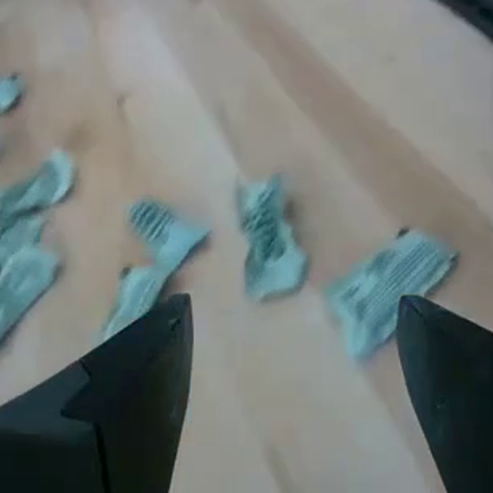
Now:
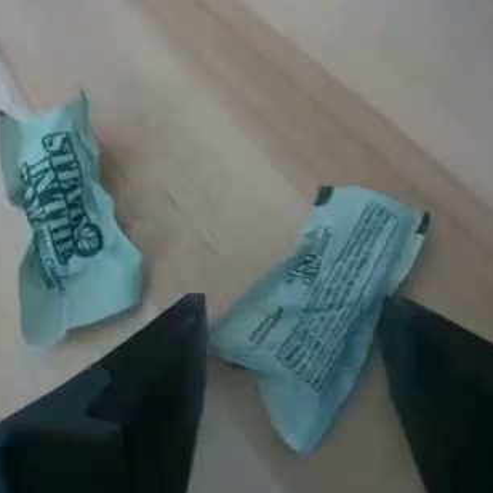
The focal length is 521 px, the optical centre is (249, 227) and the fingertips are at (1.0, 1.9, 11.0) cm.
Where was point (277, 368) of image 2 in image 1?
[350, 317]
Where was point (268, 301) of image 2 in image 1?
[355, 282]
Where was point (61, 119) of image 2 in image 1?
[267, 186]
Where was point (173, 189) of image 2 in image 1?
[323, 224]
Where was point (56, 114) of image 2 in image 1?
[264, 184]
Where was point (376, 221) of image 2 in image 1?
[424, 251]
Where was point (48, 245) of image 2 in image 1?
[258, 251]
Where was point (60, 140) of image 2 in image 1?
[265, 197]
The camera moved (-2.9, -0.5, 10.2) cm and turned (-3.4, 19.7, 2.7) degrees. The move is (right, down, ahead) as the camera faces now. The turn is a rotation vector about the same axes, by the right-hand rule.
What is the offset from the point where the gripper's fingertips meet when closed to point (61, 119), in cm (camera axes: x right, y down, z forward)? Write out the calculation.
In image 1: (267, 186)
Lens distortion: small
Corrected for the turn = (267, 186) rotated by (3.4, -19.7, -2.7) degrees = (79, 155)
Shift in y = 155 - 119 = 36 px
Pixels from centre = 155 - 227 = -72 px
Depth = (focal length * move down - pixels from centre * move ahead) / shift = (521 * (-0.5) - (-72) * 10.2) / 36 = (-260.5 - (-734.4)) / 36 = 473.9 / 36 = 13.2 cm
Right of the camera = (x - centre x) * depth / focal length = (61 - 249) * 13.2 / 521 = -4.8 cm
Down from the camera = (y - centre y) * depth / focal length = (119 - 227) * 13.2 / 521 = -2.7 cm
Offset = (right, down, depth) - fingertips = (-4.8, -2.7, 13.2) - (1.0, 1.9, 11.0) = (-5.8, -4.6, 2.2) cm
Between the fingers? no
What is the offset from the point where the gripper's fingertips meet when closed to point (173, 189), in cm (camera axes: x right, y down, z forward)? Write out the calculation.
In image 1: (323, 224)
Lens distortion: small
Corrected for the turn = (323, 224) rotated by (3.4, -19.7, -2.7) degrees = (141, 193)
Shift in x = 141 - 173 = -32 px
Pixels from centre = 141 - 249 = -108 px
Depth = (focal length * move right - pixels from centre * move ahead) / shift = (521 * (-2.9) - (-108) * 10.2) / (-32) = (-1510.9 - (-1101.6)) / (-32) = -409.3 / (-32) = 12.8 cm
Right of the camera = (x - centre x) * depth / focal length = (173 - 249) * 12.8 / 521 = -1.9 cm
Down from the camera = (y - centre y) * depth / focal length = (189 - 227) * 12.8 / 521 = -0.9 cm
Offset = (right, down, depth) - fingertips = (-1.9, -0.9, 12.8) - (1.0, 1.9, 11.0) = (-2.9, -2.8, 1.8) cm
Between the fingers? no
